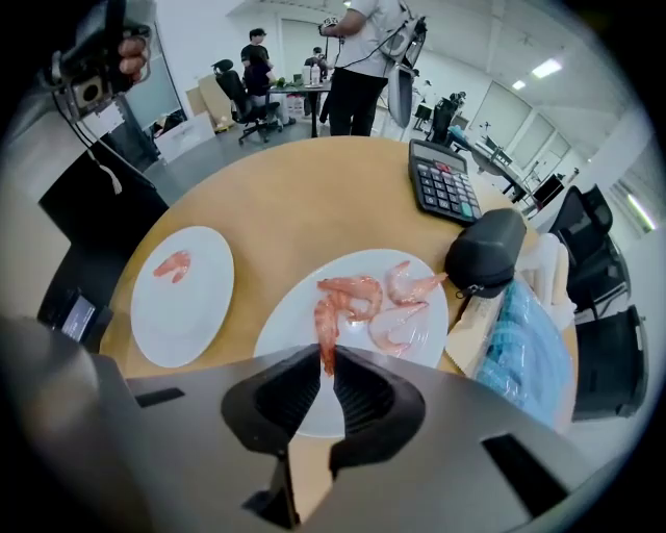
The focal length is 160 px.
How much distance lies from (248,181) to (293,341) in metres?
0.225

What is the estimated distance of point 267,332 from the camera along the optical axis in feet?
0.353

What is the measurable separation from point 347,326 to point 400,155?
1.038 feet

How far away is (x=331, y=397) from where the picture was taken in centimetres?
10.0

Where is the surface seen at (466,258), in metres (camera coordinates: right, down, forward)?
(0.114, -0.007, 0.106)

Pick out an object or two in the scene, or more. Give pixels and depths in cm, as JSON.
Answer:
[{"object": "round wooden table", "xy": [292, 199], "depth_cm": 18.4}]

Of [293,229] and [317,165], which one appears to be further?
[317,165]

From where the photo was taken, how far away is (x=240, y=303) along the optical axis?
0.129 meters

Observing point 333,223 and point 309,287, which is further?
point 333,223

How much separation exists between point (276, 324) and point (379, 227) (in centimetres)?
14.3

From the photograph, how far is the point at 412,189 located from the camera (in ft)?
0.669

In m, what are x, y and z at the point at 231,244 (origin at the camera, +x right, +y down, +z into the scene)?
(-0.108, -0.025, 0.155)

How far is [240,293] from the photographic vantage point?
0.436ft

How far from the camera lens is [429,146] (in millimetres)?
200

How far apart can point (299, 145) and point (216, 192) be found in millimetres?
172

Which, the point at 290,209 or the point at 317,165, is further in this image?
the point at 317,165

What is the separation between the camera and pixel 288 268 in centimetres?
14.5

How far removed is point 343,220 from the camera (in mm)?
172
